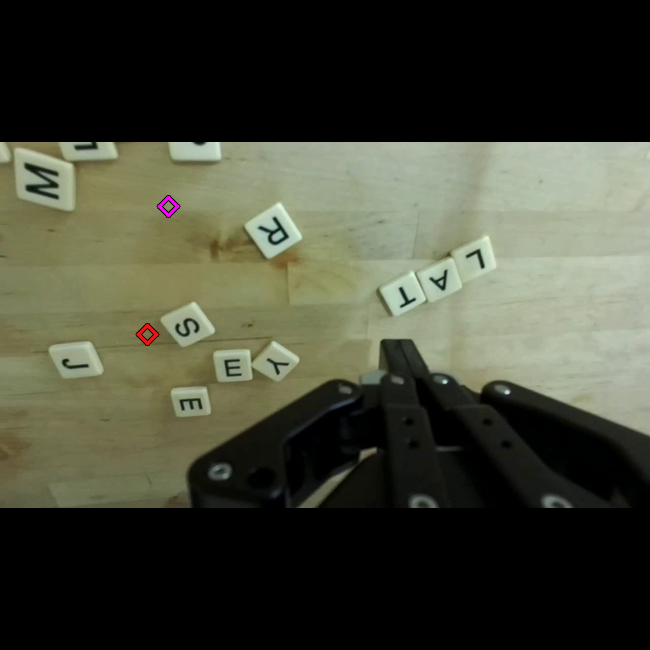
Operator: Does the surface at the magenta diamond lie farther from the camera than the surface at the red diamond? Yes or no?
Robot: no
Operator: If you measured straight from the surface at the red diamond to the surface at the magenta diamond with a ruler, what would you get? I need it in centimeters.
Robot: 6.6
